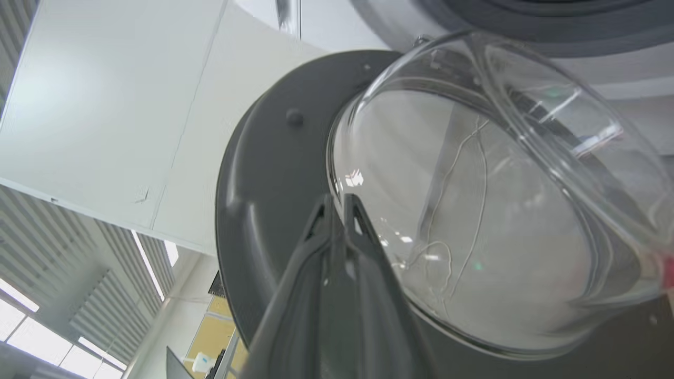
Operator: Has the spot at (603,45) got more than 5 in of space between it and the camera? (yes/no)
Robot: Yes
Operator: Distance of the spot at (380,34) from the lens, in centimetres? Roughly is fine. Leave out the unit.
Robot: 41
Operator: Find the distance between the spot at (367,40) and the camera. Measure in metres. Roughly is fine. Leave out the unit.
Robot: 0.42
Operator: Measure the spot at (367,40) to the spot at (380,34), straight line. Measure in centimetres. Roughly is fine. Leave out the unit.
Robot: 2
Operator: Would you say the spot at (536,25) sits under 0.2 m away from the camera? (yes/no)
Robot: No
